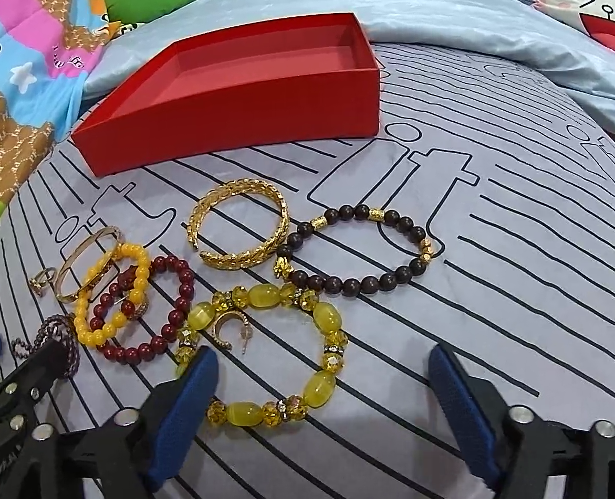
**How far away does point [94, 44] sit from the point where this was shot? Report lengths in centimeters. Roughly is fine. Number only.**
49

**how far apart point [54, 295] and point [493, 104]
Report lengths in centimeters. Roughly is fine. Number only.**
38

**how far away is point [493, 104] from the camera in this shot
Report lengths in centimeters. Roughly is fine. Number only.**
24

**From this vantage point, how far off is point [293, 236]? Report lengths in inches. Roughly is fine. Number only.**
6

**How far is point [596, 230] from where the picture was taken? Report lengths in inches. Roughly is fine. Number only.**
6

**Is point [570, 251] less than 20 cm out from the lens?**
Yes.

